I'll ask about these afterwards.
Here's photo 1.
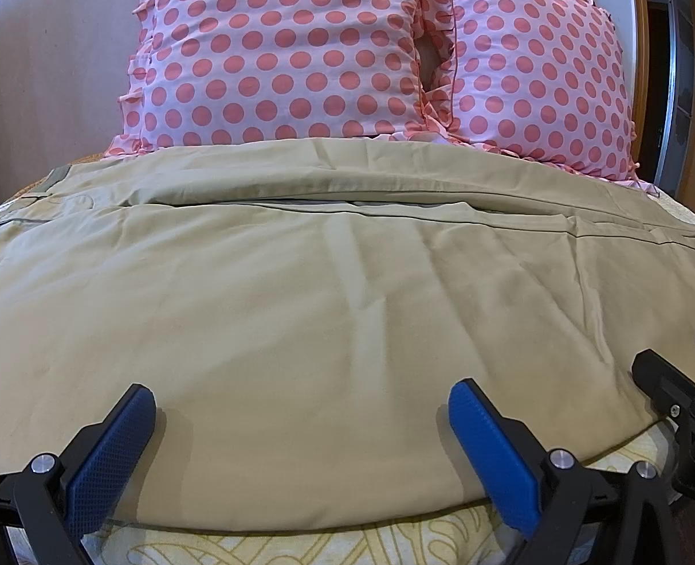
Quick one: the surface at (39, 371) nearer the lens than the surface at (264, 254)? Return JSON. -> {"estimate": true}
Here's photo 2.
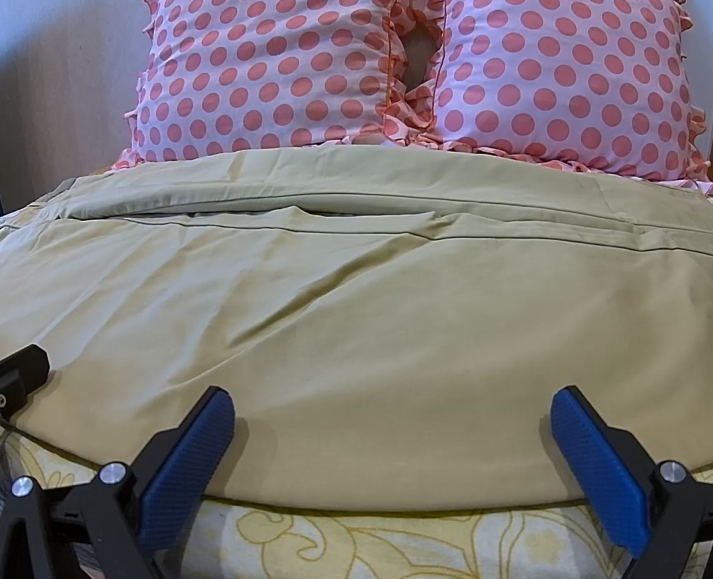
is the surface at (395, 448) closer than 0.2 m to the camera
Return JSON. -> {"estimate": true}
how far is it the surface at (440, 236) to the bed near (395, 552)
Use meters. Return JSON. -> {"estimate_m": 0.176}
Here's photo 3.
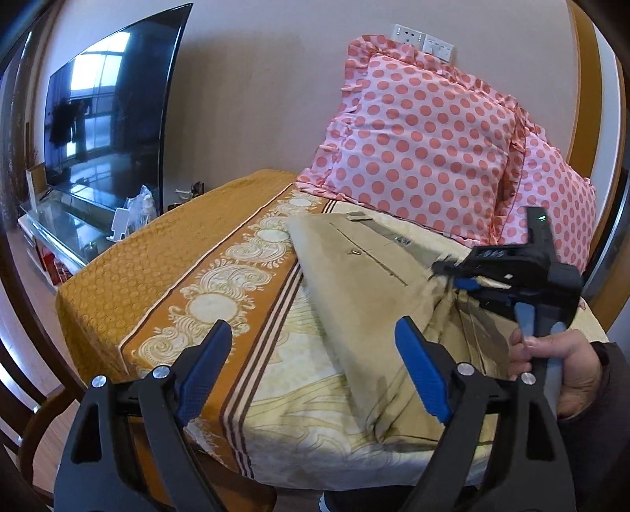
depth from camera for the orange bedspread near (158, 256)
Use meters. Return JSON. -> {"estimate_m": 0.236}
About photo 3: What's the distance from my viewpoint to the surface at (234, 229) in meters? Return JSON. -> {"estimate_m": 0.321}
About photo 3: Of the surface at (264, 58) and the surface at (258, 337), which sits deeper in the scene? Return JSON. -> {"estimate": "surface at (264, 58)"}
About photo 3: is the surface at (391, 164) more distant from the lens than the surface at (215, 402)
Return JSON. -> {"estimate": true}
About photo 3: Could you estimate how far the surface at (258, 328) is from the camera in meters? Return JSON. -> {"estimate_m": 0.193}
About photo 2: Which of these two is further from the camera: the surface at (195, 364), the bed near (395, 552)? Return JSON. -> {"estimate": "surface at (195, 364)"}
